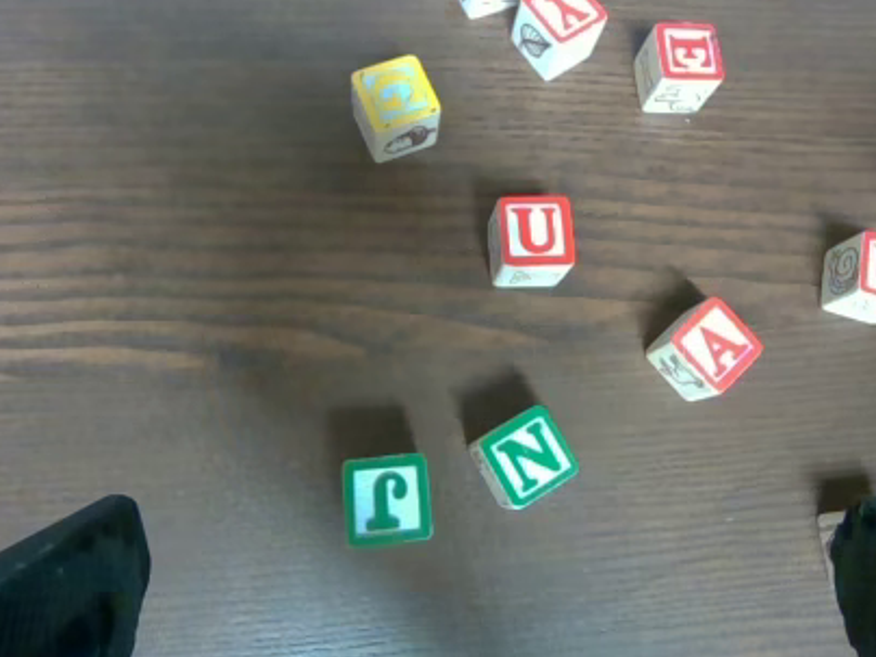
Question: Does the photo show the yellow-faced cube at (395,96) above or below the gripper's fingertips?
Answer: Above.

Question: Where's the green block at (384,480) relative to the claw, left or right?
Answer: Left.

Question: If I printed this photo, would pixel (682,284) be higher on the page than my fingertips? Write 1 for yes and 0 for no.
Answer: 1.

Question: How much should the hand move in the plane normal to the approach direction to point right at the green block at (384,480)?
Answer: Left by 1.4 inches / down by 4.0 inches.

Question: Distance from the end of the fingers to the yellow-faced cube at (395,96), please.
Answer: Approximately 9.2 inches.

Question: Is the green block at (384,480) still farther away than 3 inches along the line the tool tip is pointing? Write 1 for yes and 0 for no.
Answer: 1

